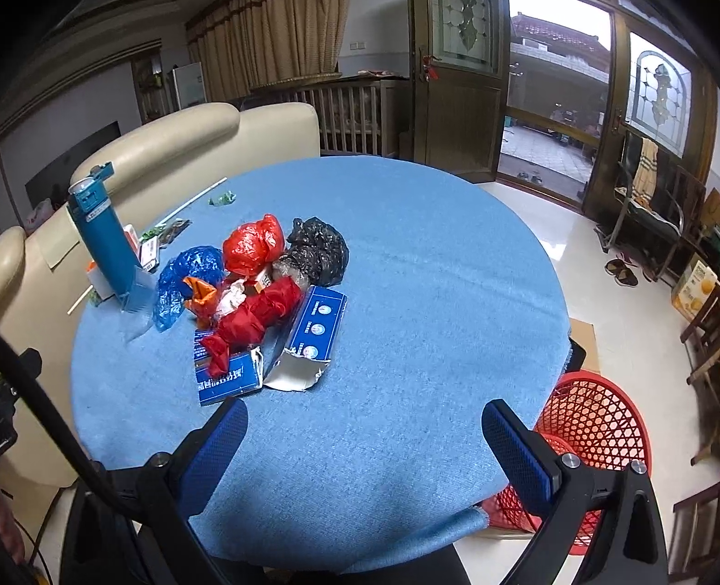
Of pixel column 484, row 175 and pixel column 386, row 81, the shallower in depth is pixel column 386, row 81.
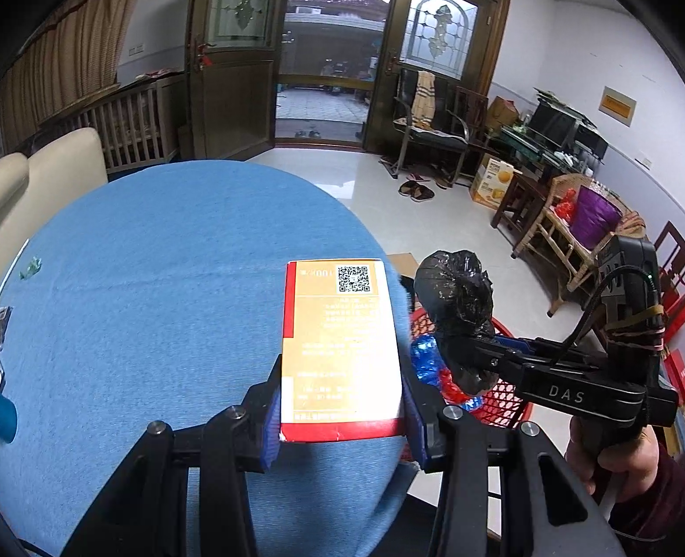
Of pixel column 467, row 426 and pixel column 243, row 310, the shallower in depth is pixel column 467, row 426.
